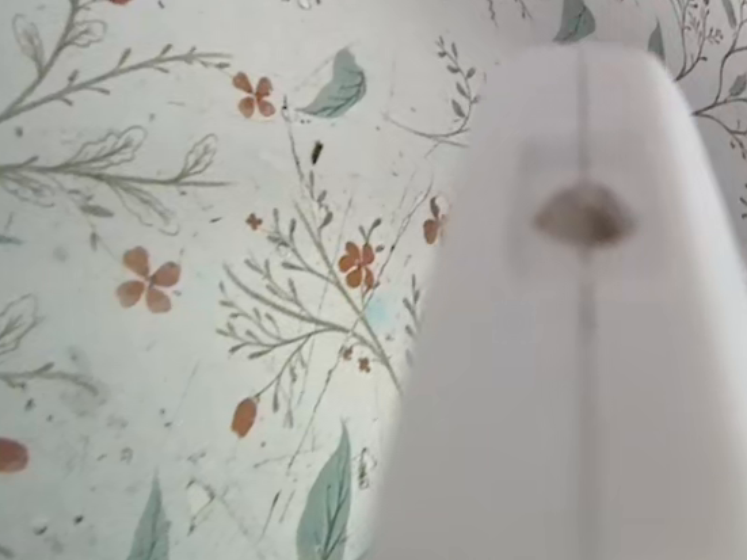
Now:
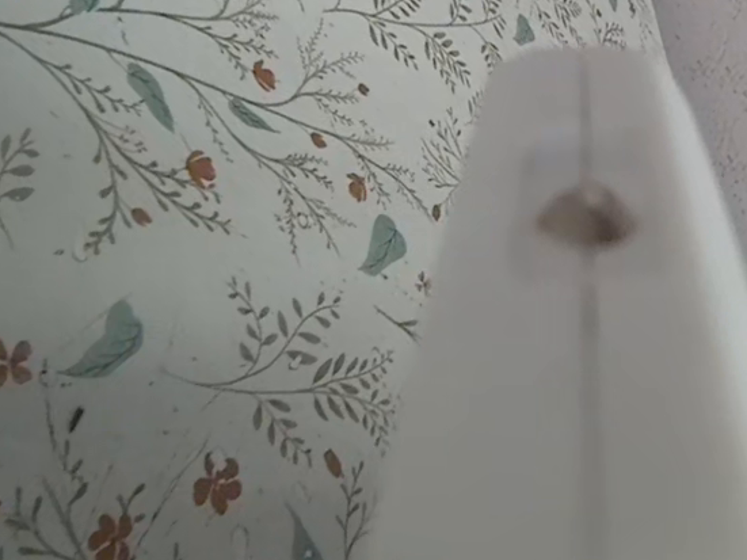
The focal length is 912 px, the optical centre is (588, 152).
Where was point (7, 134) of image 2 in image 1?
out of view
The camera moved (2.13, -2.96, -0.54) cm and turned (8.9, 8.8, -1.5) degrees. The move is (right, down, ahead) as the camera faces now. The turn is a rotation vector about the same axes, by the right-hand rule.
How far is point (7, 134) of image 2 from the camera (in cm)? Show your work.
In image 1: out of view, so can't triangulate
Estimated depth ~ 24.6 cm
